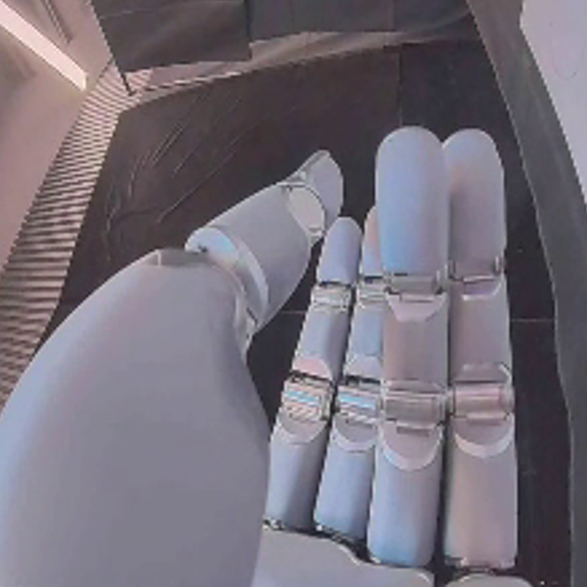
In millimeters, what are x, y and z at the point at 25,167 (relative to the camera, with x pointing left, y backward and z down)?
(1492, -1665, -602)

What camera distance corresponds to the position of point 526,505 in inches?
22.90

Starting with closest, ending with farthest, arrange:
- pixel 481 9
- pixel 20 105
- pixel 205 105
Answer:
pixel 481 9 < pixel 205 105 < pixel 20 105

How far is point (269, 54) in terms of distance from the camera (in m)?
1.335

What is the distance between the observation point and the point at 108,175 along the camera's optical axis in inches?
53.23

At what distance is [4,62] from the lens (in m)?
1.714

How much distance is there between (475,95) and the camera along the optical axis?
3.287 feet

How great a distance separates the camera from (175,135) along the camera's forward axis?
4.309 feet

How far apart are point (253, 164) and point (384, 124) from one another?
412 mm

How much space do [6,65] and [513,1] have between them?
8.818ft

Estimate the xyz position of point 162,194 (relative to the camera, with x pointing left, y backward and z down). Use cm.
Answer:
(44.8, -119.2, -28.0)

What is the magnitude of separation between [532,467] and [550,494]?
0.058 meters

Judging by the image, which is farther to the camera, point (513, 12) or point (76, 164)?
point (76, 164)

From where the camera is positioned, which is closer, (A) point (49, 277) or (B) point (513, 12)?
(B) point (513, 12)

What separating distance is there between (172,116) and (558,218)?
142.5 centimetres

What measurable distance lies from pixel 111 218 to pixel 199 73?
2.165 feet

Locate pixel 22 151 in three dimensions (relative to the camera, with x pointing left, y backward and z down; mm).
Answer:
(1542, -1687, -695)

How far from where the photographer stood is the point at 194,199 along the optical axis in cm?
113.2

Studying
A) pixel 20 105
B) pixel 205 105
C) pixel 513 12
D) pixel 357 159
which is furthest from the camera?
pixel 20 105

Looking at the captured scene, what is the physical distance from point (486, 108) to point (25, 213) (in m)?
2.030

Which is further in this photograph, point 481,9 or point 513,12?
point 481,9

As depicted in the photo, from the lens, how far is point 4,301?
1275 millimetres

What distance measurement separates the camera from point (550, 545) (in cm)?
53.7
